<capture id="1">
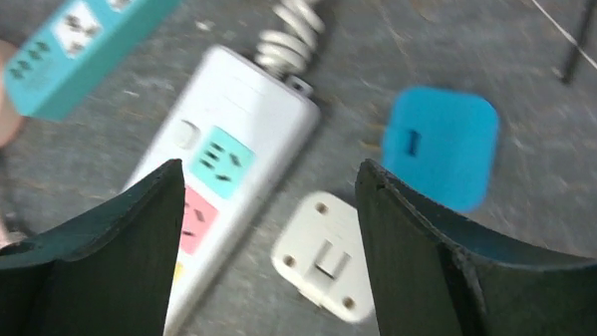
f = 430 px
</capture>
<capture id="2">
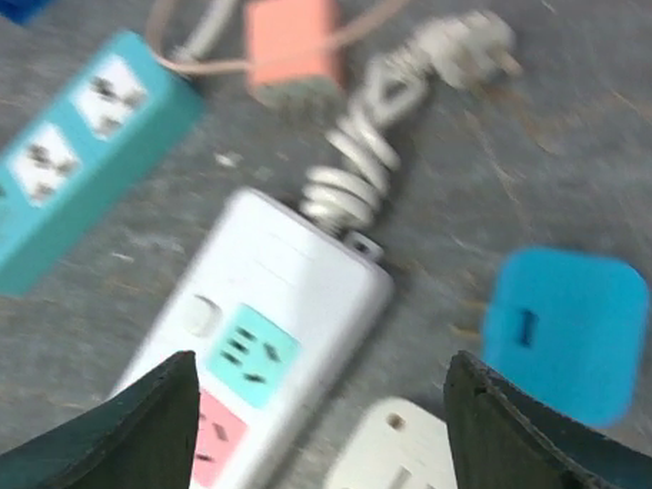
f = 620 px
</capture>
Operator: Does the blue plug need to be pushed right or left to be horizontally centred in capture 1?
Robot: Left.
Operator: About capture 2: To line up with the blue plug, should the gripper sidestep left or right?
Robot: Right.
